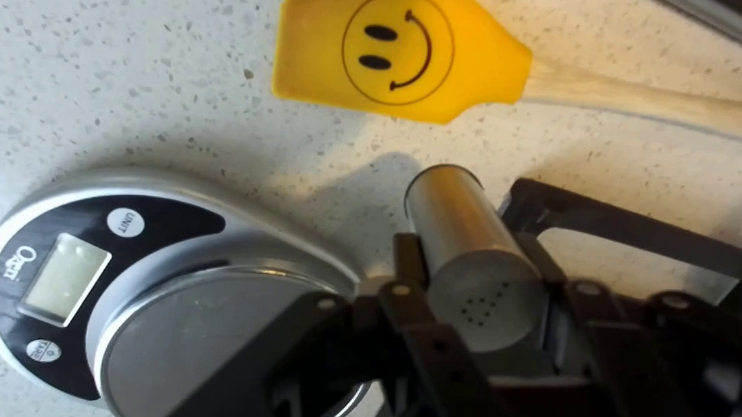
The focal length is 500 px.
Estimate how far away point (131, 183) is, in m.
0.221
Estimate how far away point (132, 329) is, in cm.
23.7
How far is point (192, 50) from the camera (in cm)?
21.4
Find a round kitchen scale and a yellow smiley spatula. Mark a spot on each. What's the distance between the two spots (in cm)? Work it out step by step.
Round kitchen scale: pixel (127, 219), depth ~ 22.6 cm
Yellow smiley spatula: pixel (400, 47), depth ~ 21.8 cm
Offset across the image ~ 14.3 cm
Depth offset = 22.6 - 21.8 = 0.8 cm
Straight-line distance = sqrt(offset across the image**2 + depth offset**2) = sqrt(14.3**2 + 0.8**2) = 14.3 cm
